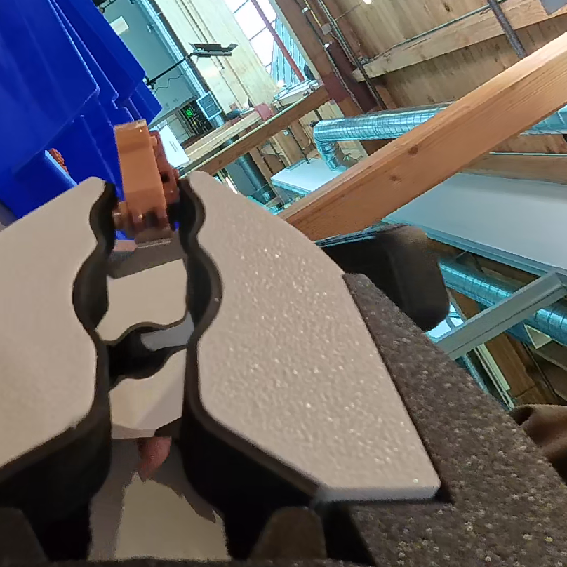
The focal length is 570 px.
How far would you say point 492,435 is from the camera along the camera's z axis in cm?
7.9

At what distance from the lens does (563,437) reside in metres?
0.459

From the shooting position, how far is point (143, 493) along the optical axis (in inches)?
12.83

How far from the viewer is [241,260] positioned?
99 millimetres

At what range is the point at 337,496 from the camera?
69 millimetres

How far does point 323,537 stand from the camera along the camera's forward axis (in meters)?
0.065

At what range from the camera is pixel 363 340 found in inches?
3.48

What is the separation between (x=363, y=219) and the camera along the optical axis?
206.2cm
